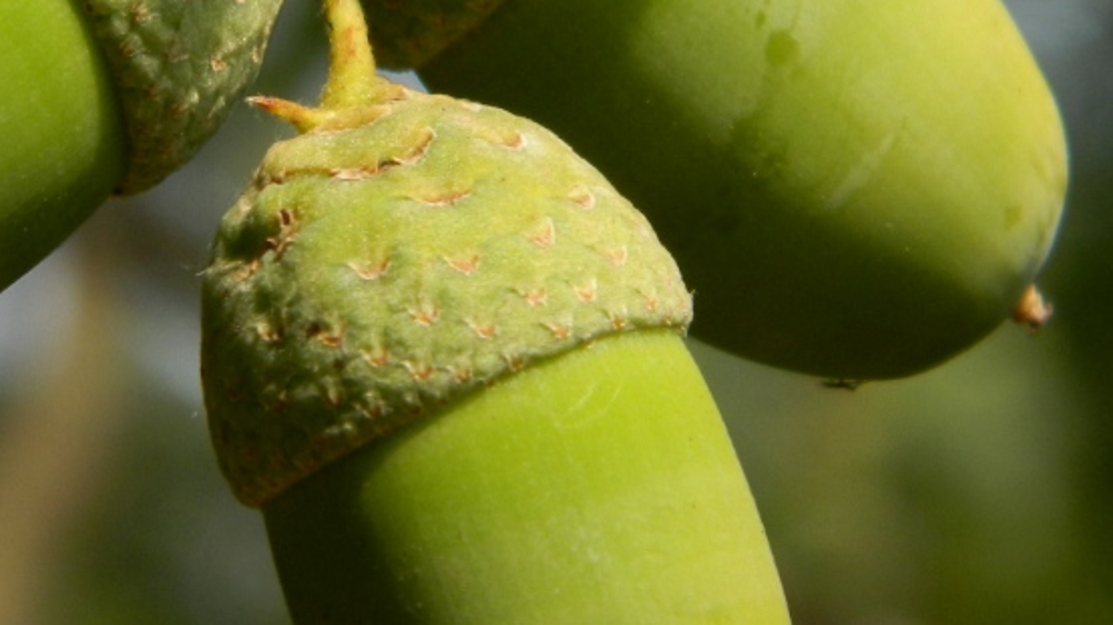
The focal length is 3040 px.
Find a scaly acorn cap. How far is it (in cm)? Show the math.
Location: (408, 280)
Edges: (203, 368), (613, 191)
Apparent size = sqrt((613 - 203)^2 + (368 - 191)^2) = 447 px
True size: about 1.4 cm
Depth = focal length * true size / apparent size = 3040 * 1.4 / 447 = 9.5 cm
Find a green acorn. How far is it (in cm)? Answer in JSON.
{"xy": [509, 535], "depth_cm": 9.1}
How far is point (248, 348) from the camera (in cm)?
9.6
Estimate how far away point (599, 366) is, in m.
0.095
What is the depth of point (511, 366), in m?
0.094
